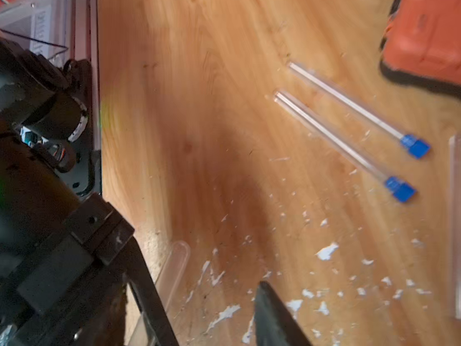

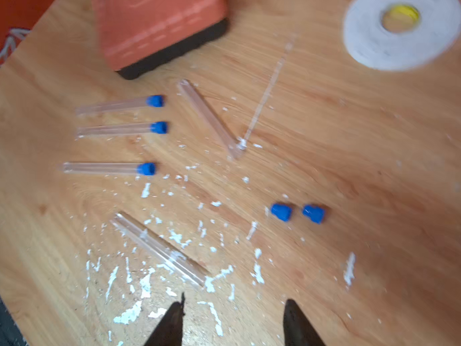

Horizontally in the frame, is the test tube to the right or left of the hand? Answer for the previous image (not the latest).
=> right
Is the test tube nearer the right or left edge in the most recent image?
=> left
